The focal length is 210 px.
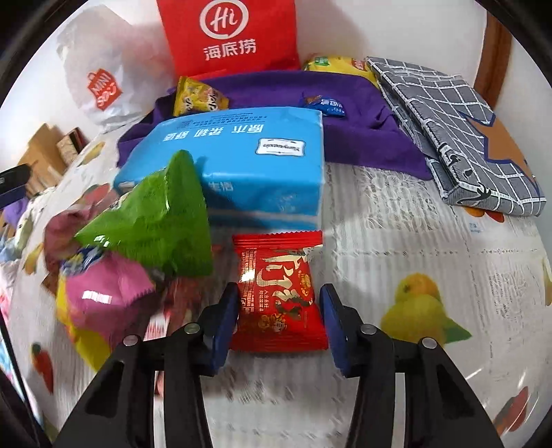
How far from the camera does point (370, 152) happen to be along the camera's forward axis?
0.172m

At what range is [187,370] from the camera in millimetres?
51

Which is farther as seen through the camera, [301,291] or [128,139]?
[128,139]

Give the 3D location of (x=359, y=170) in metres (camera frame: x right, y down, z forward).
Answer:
(0.074, -0.059, 0.183)

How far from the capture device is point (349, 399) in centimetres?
8.7

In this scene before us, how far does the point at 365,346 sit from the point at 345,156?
0.166 m

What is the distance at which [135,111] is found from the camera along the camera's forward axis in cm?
30.8

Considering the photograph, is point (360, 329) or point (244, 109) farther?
point (244, 109)

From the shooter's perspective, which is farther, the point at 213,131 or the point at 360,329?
the point at 213,131

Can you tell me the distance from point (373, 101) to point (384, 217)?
0.162 m

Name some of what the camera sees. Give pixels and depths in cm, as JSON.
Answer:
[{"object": "red snack packet", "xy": [277, 293], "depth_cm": 10.2}]

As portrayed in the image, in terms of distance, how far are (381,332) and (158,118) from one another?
1.168ft

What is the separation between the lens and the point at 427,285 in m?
0.121

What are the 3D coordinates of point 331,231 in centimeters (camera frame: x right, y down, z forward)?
(3.7, -0.2, 15.0)

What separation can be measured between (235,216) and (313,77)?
0.289 meters

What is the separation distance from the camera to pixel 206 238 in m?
0.114

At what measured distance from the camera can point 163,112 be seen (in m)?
0.254

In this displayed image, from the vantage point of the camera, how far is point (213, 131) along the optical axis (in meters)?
0.128
